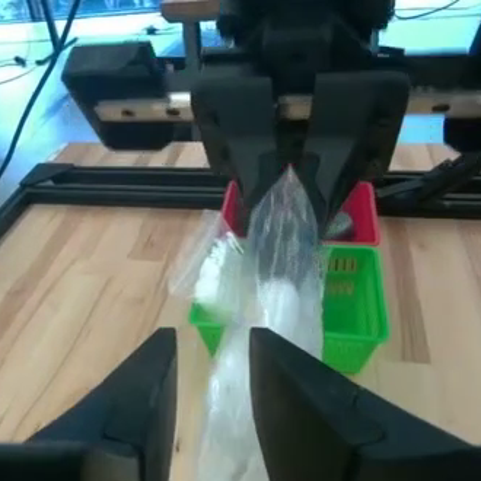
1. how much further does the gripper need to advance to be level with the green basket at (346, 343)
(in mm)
220
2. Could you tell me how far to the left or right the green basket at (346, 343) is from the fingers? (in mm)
right by 118
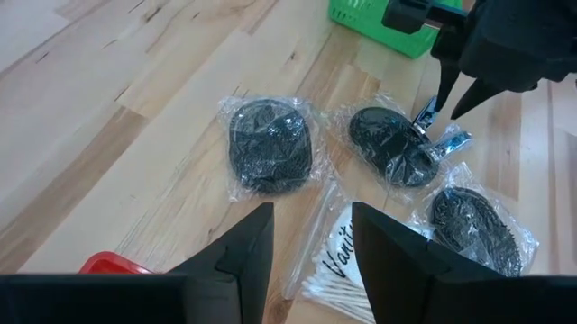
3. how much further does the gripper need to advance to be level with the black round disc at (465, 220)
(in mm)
133
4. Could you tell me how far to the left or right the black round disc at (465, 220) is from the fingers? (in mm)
right by 148
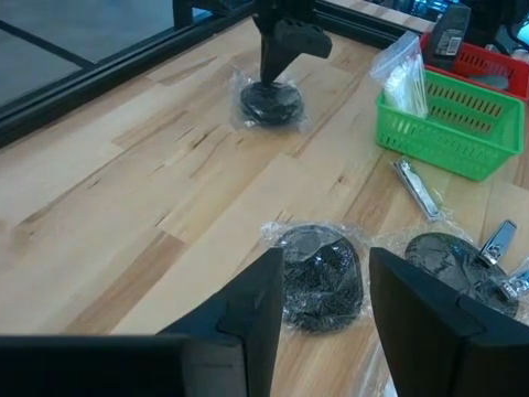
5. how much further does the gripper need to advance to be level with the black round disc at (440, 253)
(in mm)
182
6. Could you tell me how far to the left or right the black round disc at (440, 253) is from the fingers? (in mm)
right by 113
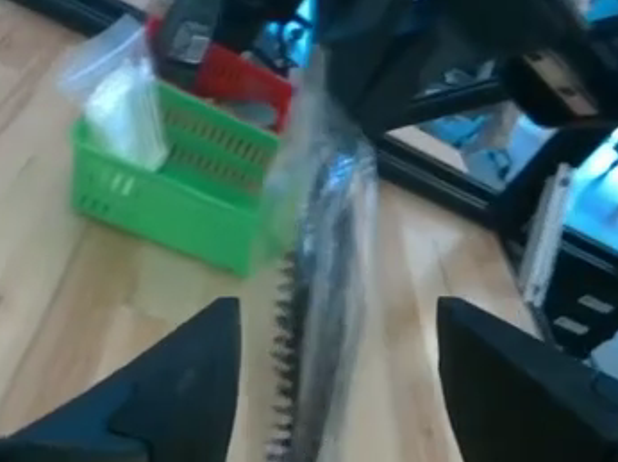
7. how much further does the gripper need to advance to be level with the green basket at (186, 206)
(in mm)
235
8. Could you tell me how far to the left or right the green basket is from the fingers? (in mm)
left by 76
